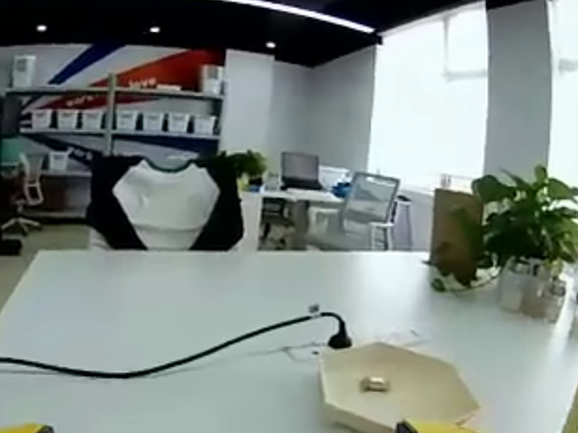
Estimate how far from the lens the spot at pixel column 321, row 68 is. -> 17.6 ft.
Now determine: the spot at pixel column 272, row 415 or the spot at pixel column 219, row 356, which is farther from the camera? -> The spot at pixel column 219, row 356.
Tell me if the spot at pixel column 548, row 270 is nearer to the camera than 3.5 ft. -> Yes.
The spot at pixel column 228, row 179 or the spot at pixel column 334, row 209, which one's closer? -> The spot at pixel column 228, row 179.
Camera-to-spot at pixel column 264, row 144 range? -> 17.3 ft.
